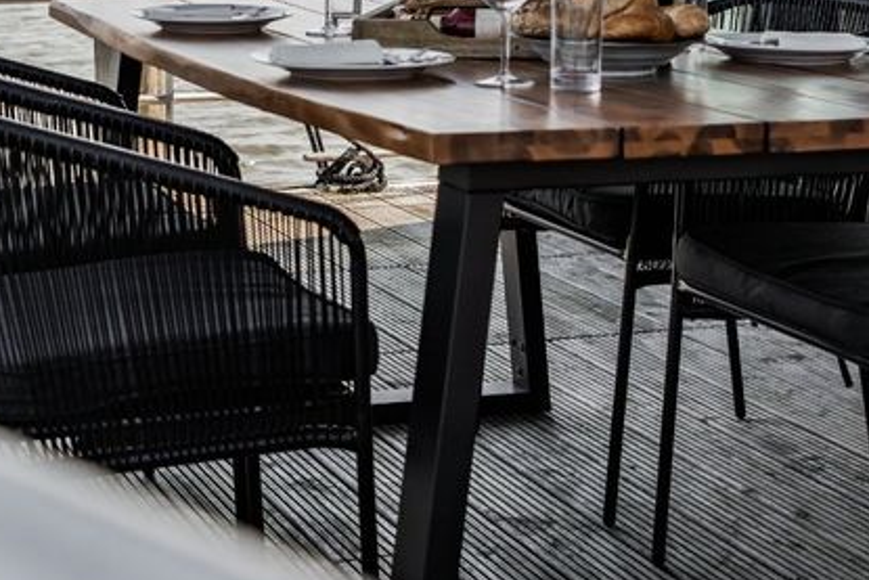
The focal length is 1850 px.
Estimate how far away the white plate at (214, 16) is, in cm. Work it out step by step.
Edges: (141, 16), (287, 16)
Actual size ≈ 23.5 cm
Size in pixels = 287 - 141 = 146 px
Distance = focal length × actual size / size in pixels = 1850 × 23.5 / 146 = 297.8 cm
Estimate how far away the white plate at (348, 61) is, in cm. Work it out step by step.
Edges: (263, 57), (455, 59)
Actual size ≈ 24.8 cm
Size in pixels = √((455 - 263)² + (59 - 57)²) = 192 px
Distance = focal length × actual size / size in pixels = 1850 × 24.8 / 192 = 239.0 cm
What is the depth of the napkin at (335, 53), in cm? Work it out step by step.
Edges: (267, 55), (387, 55)
Actual size ≈ 15.6 cm
Size in pixels = 387 - 267 = 120 px
Distance = focal length × actual size / size in pixels = 1850 × 15.6 / 120 = 240.5 cm
